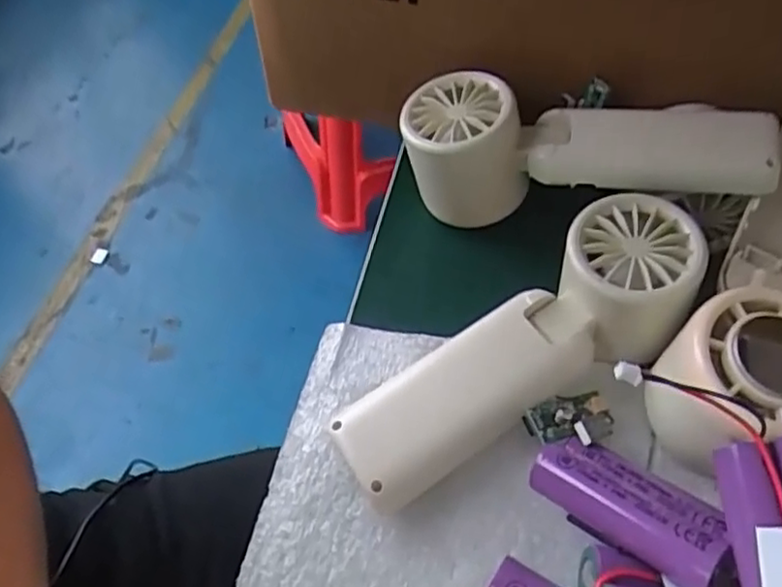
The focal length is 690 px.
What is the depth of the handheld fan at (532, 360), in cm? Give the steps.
Edge pixels: (367, 493), (693, 222)
Physical span ≈ 17.0 cm
Span in pixels = √((693 − 367)² + (493 − 222)²) = 424 px
Distance = focal length × physical span / span in pixels = 690 × 17.0 / 424 = 27.7 cm
